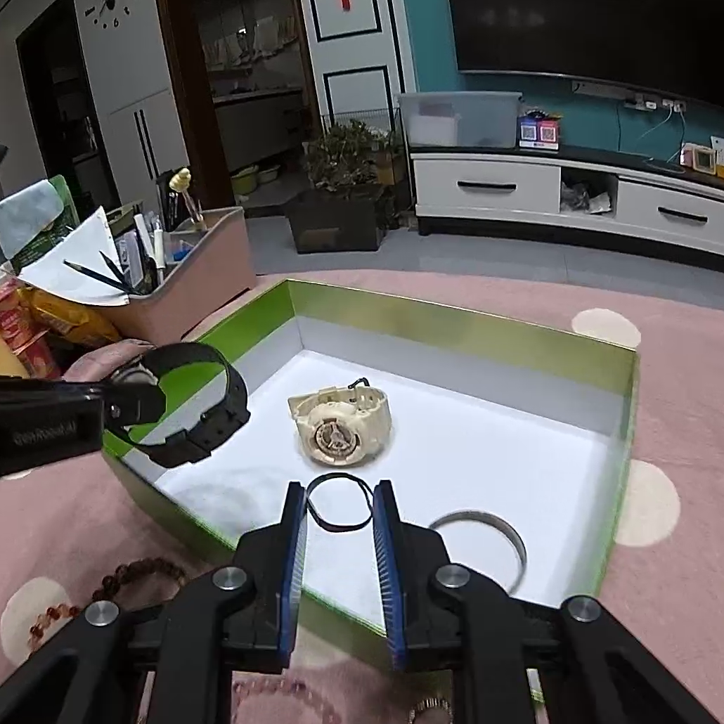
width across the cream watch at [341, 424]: 61 mm
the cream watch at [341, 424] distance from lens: 259 mm
